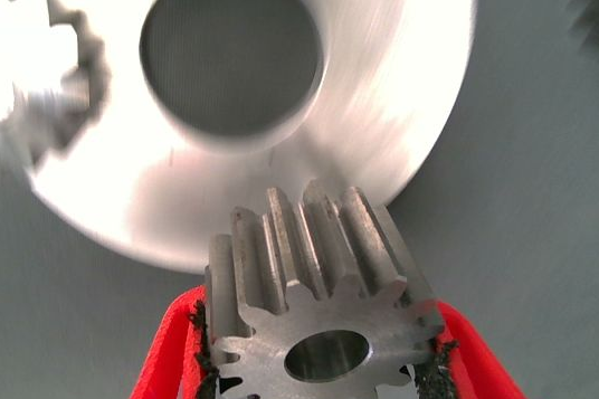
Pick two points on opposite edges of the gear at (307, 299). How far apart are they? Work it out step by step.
Real span ≈ 3.6 cm
Opposite edges: (209, 328), (414, 268)
Apparent span = sqrt((414 - 209)^2 + (328 - 268)^2) = 214 px
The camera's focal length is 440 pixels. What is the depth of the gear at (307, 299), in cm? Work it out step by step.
Distance = focal length * real span / apparent span = 440 * 3.6 / 214 = 7.4 cm
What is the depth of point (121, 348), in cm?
16.0
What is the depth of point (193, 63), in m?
0.12
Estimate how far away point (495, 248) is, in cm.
16.9
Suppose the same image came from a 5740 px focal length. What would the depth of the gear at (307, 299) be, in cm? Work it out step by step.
Distance = focal length * real span / apparent span = 5740 * 3.6 / 214 = 96.6 cm
